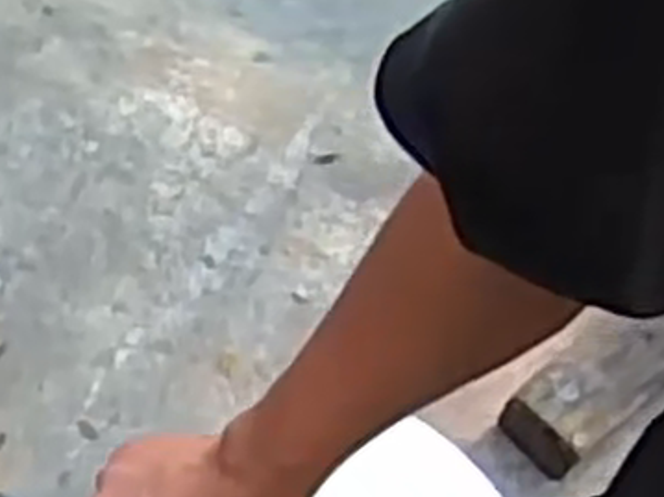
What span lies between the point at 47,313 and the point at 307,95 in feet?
1.695

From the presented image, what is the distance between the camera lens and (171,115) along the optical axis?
6.406ft

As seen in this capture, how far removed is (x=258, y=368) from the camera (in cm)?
175.2

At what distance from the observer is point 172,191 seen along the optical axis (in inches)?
74.15

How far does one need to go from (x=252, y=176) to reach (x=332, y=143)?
0.445ft

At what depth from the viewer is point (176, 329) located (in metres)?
1.787

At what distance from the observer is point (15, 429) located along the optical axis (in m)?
1.664

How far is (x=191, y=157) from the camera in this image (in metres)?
1.919

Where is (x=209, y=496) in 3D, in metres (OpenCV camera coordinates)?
(-0.060, 0.123, 0.687)

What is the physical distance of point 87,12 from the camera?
2.065 metres

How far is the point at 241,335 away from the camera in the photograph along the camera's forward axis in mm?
1796

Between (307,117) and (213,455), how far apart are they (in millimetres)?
1325

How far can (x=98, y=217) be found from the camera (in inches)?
72.59

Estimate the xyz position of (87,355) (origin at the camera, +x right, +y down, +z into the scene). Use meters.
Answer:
(-0.309, 0.137, 1.740)

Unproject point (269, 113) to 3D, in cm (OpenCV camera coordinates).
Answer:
(-9.0, -19.2, 198.1)

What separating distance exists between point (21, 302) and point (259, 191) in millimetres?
367
